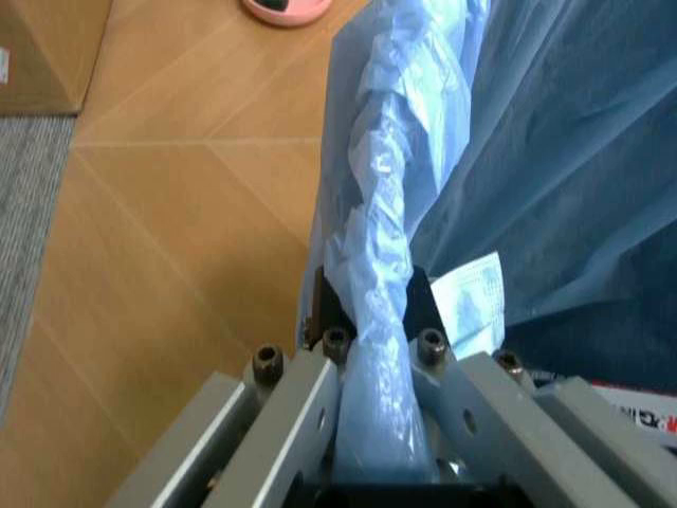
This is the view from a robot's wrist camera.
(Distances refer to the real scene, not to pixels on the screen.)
Length of the straight line joining point (x=181, y=31) and point (x=109, y=97)?
16.4 centimeters
depth check: point (x=30, y=225) vs the trash bin located at (x=550, y=158), which is farther
point (x=30, y=225)
Give me the range from the camera to point (x=109, y=97).
56.0 centimeters
How far does point (x=504, y=105) sit from the trash bin located at (x=550, y=158)?
3.4 centimeters
How long would a straight line from point (x=30, y=225) to point (x=26, y=235) be?
1.1 centimeters
Please estimate how far point (x=604, y=163) lies from point (x=243, y=472).
19.3 centimeters
